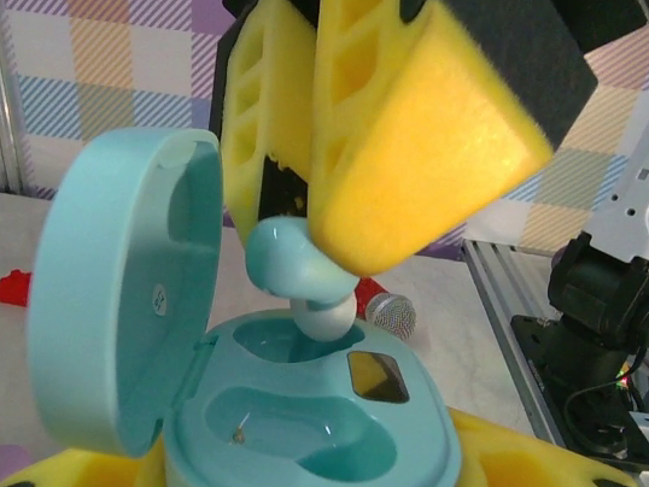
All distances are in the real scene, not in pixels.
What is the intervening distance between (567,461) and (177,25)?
715mm

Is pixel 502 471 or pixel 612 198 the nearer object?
pixel 502 471

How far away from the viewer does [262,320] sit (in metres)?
0.089

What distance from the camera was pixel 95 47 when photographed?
670 millimetres

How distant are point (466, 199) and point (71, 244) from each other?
0.055m

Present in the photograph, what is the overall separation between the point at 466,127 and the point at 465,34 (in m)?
0.012

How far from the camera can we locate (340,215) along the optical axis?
0.229ft

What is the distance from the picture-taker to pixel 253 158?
93mm

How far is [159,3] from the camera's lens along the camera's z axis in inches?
25.21

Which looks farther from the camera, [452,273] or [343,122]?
[452,273]

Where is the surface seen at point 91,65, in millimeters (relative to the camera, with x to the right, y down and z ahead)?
(-342, -261, 681)

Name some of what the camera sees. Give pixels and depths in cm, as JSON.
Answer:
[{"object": "lid", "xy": [110, 301], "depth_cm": 4.4}, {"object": "open charging case", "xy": [326, 457], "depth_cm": 6.2}]

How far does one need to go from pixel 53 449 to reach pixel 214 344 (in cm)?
33.2

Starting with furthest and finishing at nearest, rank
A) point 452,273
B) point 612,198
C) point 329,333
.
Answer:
point 452,273 → point 612,198 → point 329,333

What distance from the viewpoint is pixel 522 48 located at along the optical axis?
0.074m

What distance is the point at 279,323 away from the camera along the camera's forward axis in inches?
3.53

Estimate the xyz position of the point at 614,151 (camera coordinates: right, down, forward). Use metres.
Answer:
(0.414, -0.132, 0.689)

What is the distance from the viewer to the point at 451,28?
0.063m
